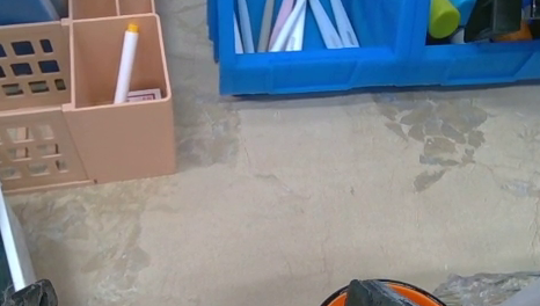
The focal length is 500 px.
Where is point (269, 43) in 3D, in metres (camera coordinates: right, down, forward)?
(-0.002, -0.100, 0.472)

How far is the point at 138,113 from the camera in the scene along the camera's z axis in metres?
0.328

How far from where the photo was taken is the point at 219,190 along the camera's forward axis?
1.288ft

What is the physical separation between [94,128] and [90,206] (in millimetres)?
74

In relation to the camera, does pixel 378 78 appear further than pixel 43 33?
Yes

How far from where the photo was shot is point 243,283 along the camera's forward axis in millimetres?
350

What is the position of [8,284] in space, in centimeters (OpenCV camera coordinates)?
(-16.5, 8.2, 29.5)

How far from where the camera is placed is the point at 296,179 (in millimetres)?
406

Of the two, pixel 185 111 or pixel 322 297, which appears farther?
pixel 185 111

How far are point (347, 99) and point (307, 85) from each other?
5.2cm

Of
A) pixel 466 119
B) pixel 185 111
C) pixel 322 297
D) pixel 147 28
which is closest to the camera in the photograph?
pixel 322 297

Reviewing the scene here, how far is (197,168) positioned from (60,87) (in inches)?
5.22

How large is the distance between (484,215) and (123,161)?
287 millimetres

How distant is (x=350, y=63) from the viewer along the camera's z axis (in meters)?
0.414

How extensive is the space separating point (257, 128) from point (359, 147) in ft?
0.290

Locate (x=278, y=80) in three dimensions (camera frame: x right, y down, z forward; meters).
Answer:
(0.006, -0.058, 0.418)

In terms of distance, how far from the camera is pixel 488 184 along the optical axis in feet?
1.392

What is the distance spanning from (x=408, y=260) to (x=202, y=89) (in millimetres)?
227

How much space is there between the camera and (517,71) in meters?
0.456

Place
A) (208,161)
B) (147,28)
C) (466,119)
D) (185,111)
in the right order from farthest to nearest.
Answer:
(466,119) → (185,111) → (208,161) → (147,28)

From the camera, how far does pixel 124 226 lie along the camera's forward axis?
1.199 ft

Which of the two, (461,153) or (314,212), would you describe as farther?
(461,153)

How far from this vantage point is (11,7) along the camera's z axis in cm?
33.3
